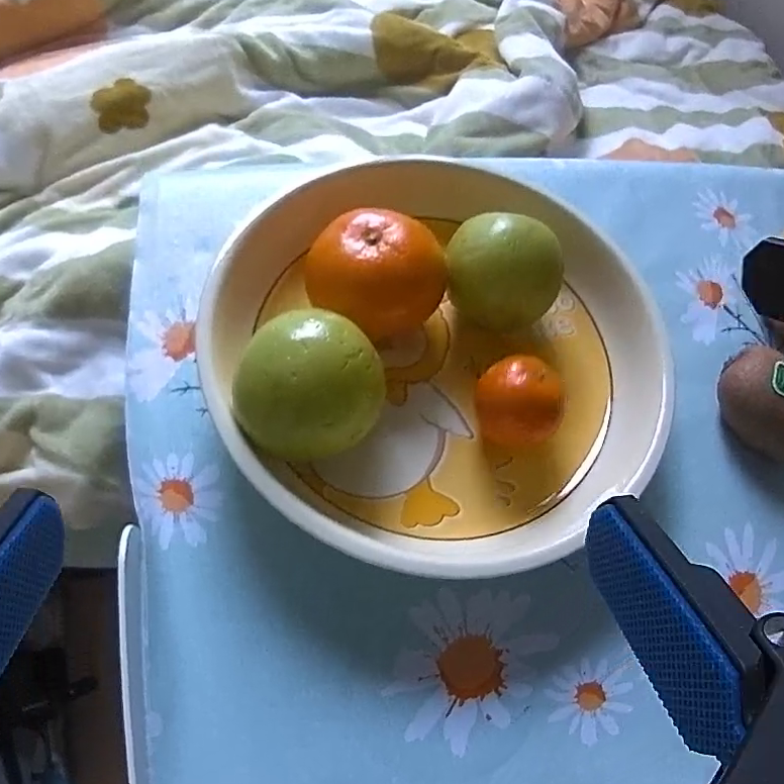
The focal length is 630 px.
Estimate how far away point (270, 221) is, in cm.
27.3
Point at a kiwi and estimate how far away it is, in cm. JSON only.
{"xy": [767, 399], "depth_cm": 23.3}
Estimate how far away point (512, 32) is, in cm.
69.8
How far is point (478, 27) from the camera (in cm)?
77.3
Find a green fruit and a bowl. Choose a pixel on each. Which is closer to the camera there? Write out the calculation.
Green fruit: at (307, 390), depth ≈ 20.5 cm
Bowl: at (424, 500), depth ≈ 23.1 cm
Compare the depths: 20.5 < 23.1
Closer: green fruit
